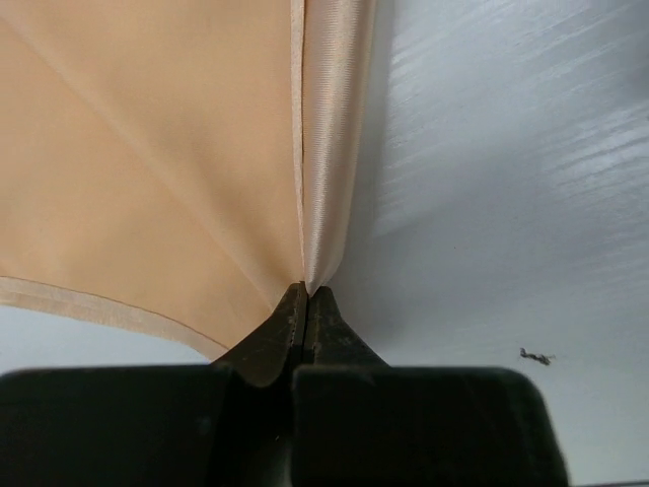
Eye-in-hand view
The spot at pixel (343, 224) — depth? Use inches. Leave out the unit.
5.8
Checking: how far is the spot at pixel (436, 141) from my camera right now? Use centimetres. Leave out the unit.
13.3
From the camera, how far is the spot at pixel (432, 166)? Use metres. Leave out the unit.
0.137
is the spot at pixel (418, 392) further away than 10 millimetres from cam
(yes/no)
Yes.
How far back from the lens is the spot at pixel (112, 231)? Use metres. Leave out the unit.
0.187
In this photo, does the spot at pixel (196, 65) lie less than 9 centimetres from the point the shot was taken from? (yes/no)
No.
